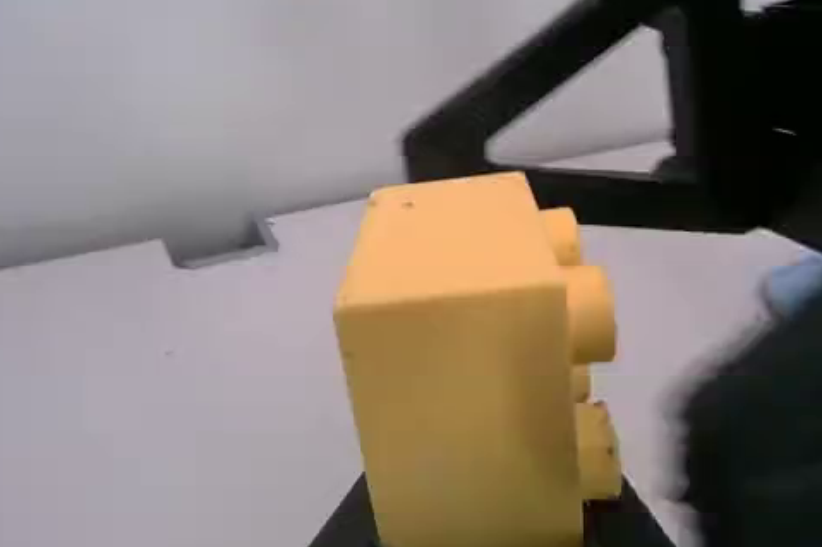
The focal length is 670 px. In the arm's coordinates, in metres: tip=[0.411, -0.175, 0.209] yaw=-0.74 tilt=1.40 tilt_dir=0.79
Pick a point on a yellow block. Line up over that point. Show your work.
Yellow block: at (462, 400)
Where the gripper would land: (488, 460)
Error right in the image ≈ -0.012 m
Error up in the image ≈ -0.019 m (as if seen from straight overhead; perspective puts the point's pixel above the landing spot)
Image right, in the arm's axes = (cos(yaw), sin(yaw)) = (cos(-0.74), sin(-0.74)) = (0.738, -0.674)
Image up, in the arm's axes = (-sin(yaw), cos(yaw)) = (0.674, 0.738)
Move = error right · image right + error up · image up = -0.012 · (0.738, -0.674) + (-0.019) · (0.674, 0.738) = (-0.022, -0.006) m
New position = tip + move = (0.411, -0.175) + (-0.022, -0.006) = (0.389, -0.181) m
Distance to move = √((-0.022)² + (-0.006)²) = 0.023 m
Lined up before moving (within 0.02 m)? 0.023 ≥ 0.02, so no
